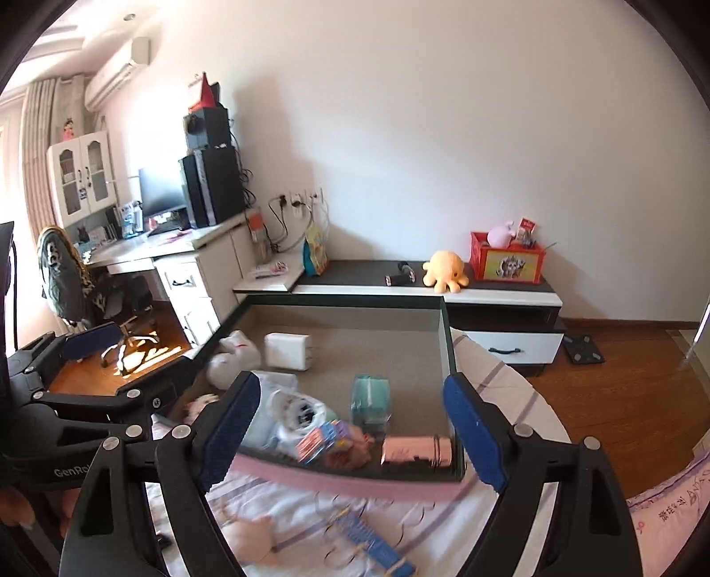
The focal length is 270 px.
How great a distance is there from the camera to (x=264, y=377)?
27.1 cm

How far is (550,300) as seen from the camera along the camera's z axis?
925 mm

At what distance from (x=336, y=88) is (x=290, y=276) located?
0.94 meters

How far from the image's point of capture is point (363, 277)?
1.23 metres

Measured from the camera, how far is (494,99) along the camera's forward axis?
0.85 m

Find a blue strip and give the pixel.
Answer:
[373, 539]

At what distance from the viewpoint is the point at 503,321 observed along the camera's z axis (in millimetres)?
1018

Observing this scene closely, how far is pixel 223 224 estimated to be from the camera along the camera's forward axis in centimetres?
111.9

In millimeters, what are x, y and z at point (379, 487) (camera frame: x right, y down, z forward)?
(21, 131, 162)

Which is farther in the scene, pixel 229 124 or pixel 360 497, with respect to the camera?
pixel 229 124

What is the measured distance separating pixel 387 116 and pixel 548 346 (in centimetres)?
127.1

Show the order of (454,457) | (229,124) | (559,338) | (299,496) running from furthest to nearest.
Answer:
(229,124), (559,338), (299,496), (454,457)

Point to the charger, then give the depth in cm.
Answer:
(287,350), 31.2 cm

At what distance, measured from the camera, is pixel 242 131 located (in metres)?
1.17

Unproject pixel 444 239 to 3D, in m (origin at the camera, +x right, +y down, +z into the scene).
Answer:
(0.468, -0.318, 1.269)

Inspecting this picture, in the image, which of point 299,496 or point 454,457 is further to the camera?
point 299,496

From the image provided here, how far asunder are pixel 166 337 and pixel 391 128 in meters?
1.93

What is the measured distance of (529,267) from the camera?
3.345 ft

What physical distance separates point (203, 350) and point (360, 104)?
123.6cm
